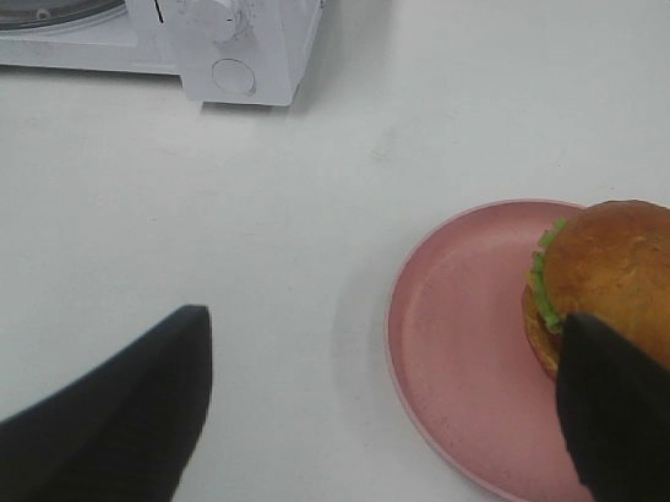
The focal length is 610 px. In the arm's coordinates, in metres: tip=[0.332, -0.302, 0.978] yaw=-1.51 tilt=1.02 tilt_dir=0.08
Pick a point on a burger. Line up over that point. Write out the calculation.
Burger: pixel (637, 288)
Going straight down, the gripper lands: below the image
Error right in the image ≈ 0.113 m
Error up in the image ≈ 0.088 m
Image right, in the arm's axes = (cos(yaw), sin(yaw)) = (cos(-1.51), sin(-1.51)) = (0.061, -0.998)
Image up, in the arm's axes = (-sin(yaw), cos(yaw)) = (0.998, 0.061)
Move = error right × image right + error up × image up = 0.113 × (0.061, -0.998) + 0.088 × (0.998, 0.061) = (0.095, -0.107) m
Goal = tip + move = (0.332, -0.302) + (0.095, -0.107) = (0.427, -0.409) m
Length of the move = √(0.095² + (-0.107)²) = 0.143 m
Lined up before the move (within 0.02 m)? 0.143 ≥ 0.02, so no
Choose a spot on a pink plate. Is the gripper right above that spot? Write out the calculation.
Pink plate: pixel (453, 349)
Going straight down, the gripper lands: below the image
Error right in the image ≈ 0.038 m
Error up in the image ≈ 0.106 m
Image right, in the arm's axes = (cos(yaw), sin(yaw)) = (cos(-1.51), sin(-1.51)) = (0.061, -0.998)
Image up, in the arm's axes = (-sin(yaw), cos(yaw)) = (0.998, 0.061)
Move = error right × image right + error up × image up = 0.038 × (0.061, -0.998) + 0.106 × (0.998, 0.061) = (0.108, -0.031) m
Goal = tip + move = (0.332, -0.302) + (0.108, -0.031) = (0.440, -0.333) m
Length of the move = √(0.108² + (-0.031)²) = 0.112 m
Lined up (within 0.02 m)? 0.112 ≥ 0.02, so no
